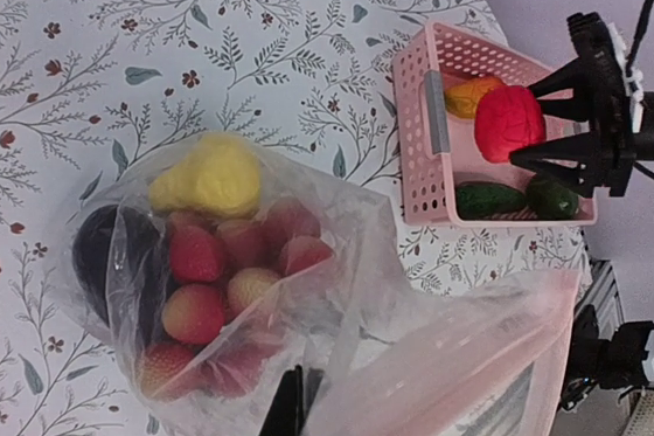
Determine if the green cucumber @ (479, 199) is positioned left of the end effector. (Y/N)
N
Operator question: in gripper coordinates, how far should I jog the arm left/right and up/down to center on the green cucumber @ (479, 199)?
18.4 cm to the right; 9.7 cm down
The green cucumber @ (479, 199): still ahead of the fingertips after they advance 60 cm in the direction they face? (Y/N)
N
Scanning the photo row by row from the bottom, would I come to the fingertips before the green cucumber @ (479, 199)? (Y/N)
Y
